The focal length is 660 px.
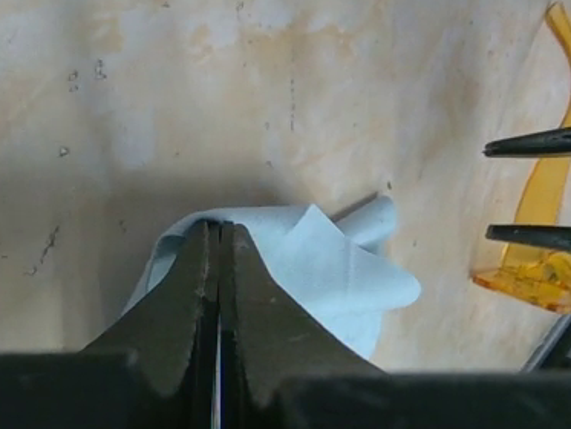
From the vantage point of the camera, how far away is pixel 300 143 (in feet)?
0.664

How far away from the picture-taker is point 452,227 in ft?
1.013

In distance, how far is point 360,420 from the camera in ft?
0.108

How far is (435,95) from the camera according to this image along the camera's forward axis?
0.266m

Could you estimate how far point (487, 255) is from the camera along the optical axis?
1.144 ft

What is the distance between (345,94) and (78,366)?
0.625 feet

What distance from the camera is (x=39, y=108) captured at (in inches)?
5.07

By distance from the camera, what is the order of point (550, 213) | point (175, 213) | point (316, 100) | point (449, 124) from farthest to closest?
point (550, 213), point (449, 124), point (316, 100), point (175, 213)

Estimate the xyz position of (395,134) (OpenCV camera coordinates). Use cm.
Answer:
(4.0, -3.0, 24.8)

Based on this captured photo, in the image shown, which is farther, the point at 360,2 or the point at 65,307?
the point at 360,2

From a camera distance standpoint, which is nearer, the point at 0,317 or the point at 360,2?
the point at 0,317

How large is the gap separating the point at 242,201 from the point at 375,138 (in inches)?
2.78

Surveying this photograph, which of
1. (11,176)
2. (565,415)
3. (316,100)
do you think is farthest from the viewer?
(316,100)

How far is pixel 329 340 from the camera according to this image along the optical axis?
0.085 metres

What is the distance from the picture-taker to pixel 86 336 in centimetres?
15.4

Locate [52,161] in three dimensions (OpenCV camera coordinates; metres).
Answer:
(-0.049, -0.011, 0.134)

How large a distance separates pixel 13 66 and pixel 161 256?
5.8 centimetres

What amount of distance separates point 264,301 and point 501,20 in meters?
0.246

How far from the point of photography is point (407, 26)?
23.7 cm

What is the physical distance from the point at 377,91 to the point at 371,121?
11 mm

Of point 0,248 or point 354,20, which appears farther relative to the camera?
point 354,20

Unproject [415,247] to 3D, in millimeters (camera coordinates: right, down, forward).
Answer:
(53, 13, 284)

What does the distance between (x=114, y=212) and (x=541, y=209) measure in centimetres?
22.9
